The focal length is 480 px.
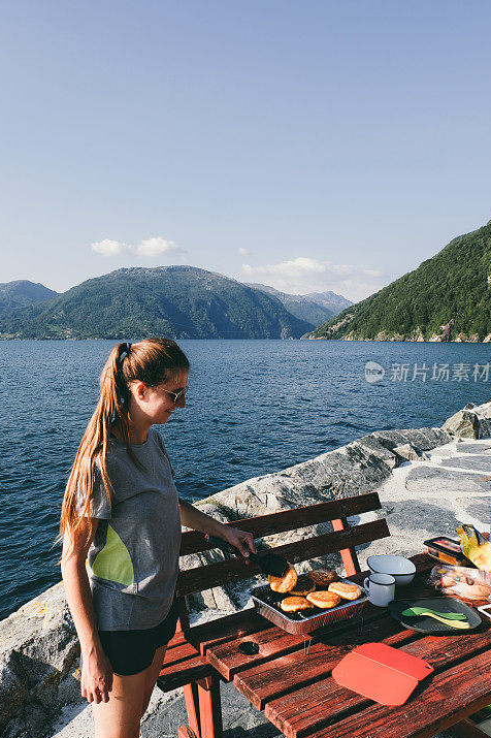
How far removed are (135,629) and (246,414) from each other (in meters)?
29.0

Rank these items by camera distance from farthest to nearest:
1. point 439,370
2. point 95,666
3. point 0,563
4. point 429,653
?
point 439,370 → point 0,563 → point 429,653 → point 95,666

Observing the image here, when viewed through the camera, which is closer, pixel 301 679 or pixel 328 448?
pixel 301 679

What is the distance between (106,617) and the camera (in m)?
1.98

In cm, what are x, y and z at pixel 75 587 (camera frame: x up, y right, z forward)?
(-86, -66, 188)

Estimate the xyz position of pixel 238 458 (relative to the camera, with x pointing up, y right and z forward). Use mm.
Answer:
(-3802, -274, 20136)

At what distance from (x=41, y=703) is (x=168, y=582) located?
235 cm

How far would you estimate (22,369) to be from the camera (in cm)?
6852

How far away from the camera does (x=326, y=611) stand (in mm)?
2536

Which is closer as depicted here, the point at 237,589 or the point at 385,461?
the point at 237,589

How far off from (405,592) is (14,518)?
43.5 ft

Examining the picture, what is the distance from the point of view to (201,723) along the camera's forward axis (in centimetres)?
295

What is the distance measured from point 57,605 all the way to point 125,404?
3021 mm

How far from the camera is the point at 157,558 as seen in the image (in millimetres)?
2074

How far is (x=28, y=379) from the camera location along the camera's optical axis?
53.8 meters

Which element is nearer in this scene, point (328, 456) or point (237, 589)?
point (237, 589)

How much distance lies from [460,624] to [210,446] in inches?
797

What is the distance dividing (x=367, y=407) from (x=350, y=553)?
3117 centimetres

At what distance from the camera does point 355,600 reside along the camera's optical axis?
2614mm

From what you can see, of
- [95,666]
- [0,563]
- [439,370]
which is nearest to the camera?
[95,666]

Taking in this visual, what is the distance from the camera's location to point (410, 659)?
7.53 feet

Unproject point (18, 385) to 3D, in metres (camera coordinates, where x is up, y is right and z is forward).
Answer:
(-1.71, -22.36, 47.56)

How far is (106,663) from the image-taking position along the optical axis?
194cm
